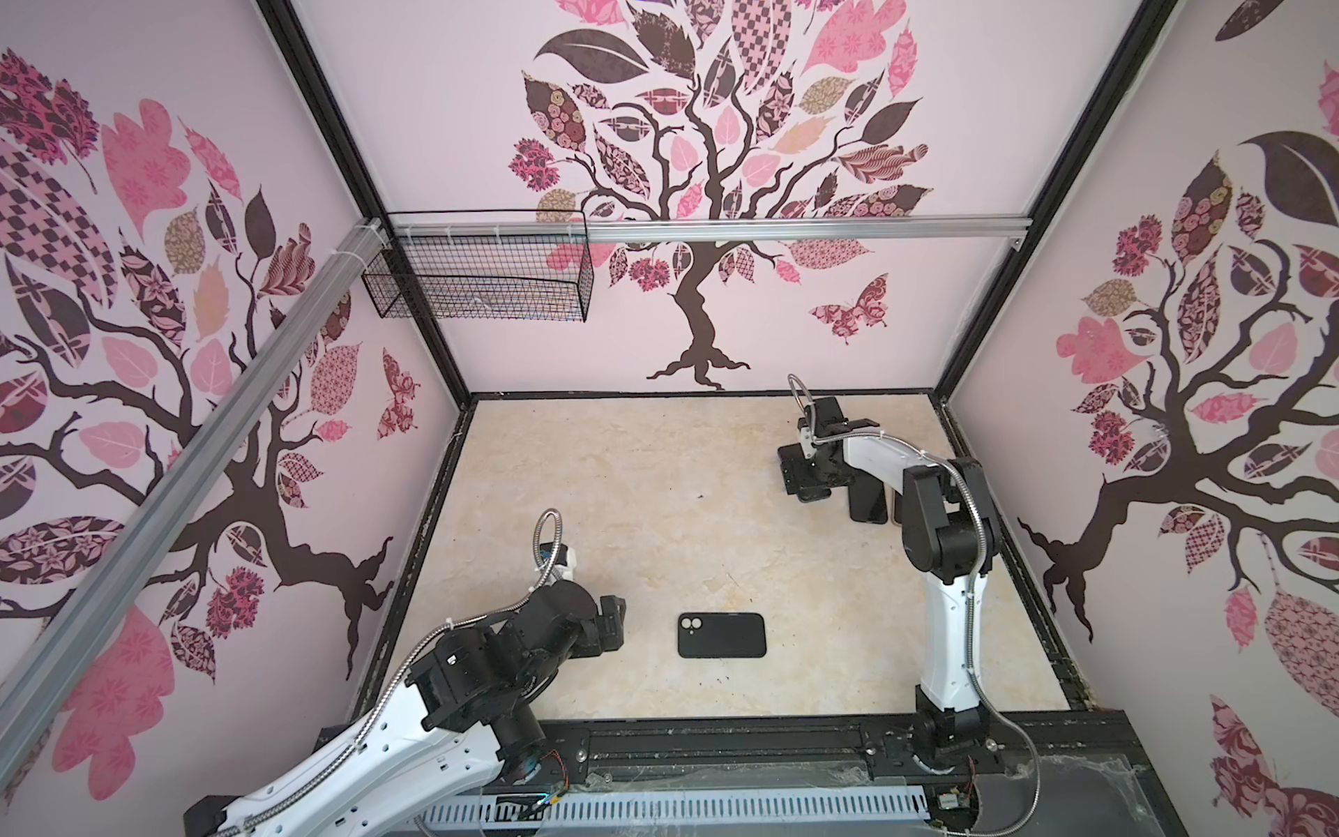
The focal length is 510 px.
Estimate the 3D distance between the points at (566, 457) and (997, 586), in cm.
89.0
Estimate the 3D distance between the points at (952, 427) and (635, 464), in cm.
77.7
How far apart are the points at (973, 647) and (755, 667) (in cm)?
34.3
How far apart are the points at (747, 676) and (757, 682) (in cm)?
1.8
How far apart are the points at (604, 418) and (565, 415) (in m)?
0.09
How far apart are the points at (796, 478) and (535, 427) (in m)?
0.61
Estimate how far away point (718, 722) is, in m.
0.78
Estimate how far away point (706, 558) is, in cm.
96.3
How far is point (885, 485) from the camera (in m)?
1.06
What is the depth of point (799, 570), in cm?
94.5
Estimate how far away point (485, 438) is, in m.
1.15
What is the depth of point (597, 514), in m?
1.02
